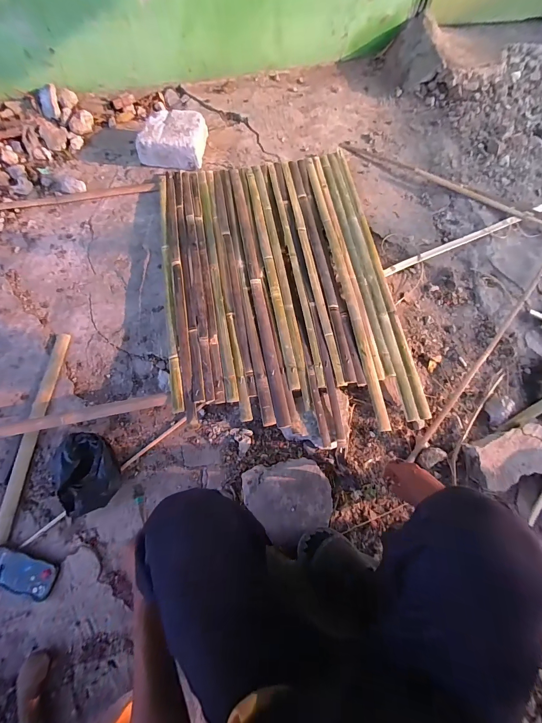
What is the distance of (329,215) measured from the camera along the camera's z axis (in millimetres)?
1086

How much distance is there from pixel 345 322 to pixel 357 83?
1.232 meters

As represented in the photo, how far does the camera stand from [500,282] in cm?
107.6

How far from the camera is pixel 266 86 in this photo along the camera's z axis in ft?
4.443

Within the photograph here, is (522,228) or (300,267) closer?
(300,267)

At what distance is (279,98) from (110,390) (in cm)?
139.0

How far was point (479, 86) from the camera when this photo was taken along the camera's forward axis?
4.206 ft

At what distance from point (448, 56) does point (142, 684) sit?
2120mm

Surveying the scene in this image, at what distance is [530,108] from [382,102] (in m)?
0.636

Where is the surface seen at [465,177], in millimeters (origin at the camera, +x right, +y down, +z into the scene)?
(758, -715, 1206)

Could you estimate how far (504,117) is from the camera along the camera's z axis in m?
1.293

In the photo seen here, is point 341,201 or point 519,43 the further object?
point 519,43

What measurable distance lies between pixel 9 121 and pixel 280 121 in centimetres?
109.5

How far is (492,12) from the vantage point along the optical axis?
1459mm

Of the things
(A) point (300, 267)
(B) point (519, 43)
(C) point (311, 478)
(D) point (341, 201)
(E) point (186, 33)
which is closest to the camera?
(C) point (311, 478)

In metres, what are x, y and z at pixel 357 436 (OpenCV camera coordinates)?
(0.245, 0.211, 0.871)

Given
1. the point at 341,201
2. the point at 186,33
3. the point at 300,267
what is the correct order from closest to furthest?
1. the point at 300,267
2. the point at 341,201
3. the point at 186,33

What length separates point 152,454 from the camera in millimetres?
862

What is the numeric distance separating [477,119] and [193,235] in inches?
50.33

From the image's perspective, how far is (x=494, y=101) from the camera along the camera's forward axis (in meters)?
1.294

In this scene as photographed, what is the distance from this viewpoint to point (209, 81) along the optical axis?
1379 mm

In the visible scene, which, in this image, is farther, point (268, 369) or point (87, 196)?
point (87, 196)

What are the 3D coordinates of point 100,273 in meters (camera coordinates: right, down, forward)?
(-0.581, -0.299, 1.051)
